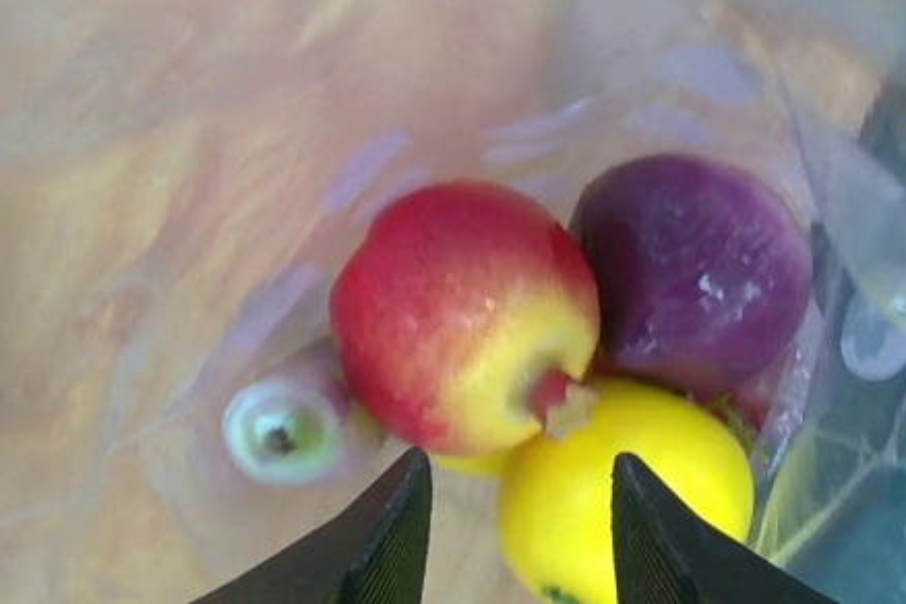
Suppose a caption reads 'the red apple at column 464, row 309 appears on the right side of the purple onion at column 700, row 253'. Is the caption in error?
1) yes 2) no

1

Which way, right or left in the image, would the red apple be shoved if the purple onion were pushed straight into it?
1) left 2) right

1

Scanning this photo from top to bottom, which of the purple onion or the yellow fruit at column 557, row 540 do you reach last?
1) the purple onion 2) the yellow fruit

2

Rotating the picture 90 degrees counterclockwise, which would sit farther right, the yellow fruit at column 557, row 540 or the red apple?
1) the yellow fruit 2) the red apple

1

